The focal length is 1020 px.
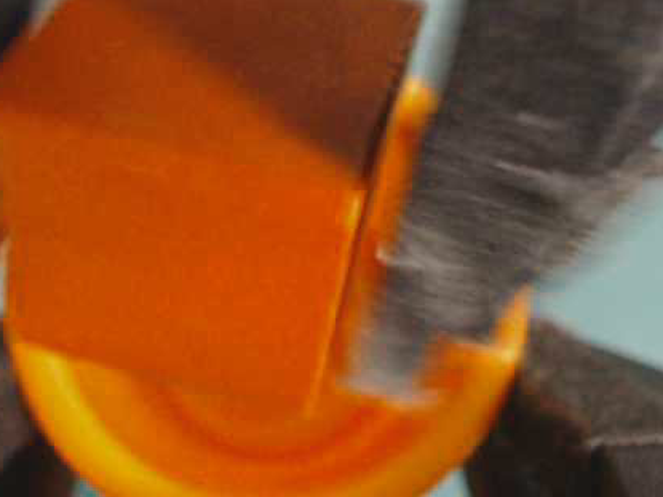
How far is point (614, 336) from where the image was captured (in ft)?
0.649

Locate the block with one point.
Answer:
(192, 171)

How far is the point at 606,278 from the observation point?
0.650 ft

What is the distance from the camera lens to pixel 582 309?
0.197m

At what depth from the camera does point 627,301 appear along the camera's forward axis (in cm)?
19.8
